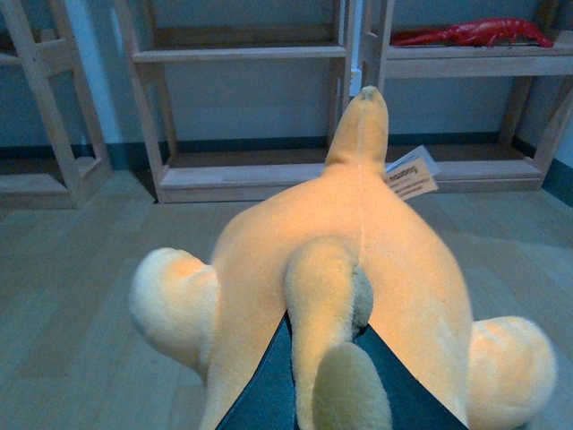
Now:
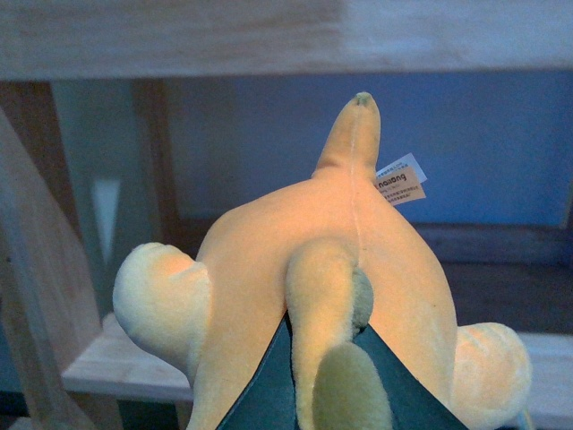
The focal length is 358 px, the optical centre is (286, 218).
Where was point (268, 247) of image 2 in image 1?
moved
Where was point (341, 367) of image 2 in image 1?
on the gripper
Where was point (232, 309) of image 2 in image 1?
moved
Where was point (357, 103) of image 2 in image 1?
moved
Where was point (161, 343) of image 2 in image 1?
moved
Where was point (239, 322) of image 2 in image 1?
moved
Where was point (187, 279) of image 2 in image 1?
moved
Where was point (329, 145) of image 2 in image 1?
moved
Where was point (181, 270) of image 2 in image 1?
moved
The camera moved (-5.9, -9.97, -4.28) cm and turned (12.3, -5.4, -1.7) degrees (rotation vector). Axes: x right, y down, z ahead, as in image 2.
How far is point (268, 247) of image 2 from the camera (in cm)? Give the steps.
In image 1: it moved, so can't triangulate
Depth ≈ 13.1 cm
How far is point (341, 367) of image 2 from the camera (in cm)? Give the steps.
In image 1: it moves with the camera, so can't triangulate
Depth ≈ 6.3 cm
